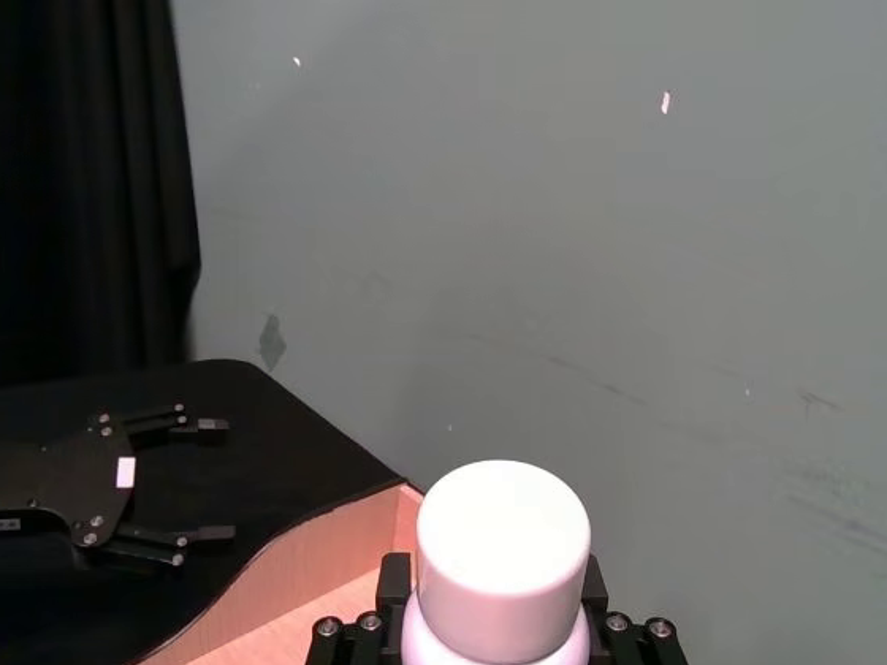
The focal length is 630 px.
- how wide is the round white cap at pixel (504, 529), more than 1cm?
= Yes
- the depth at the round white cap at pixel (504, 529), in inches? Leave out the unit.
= 4.8
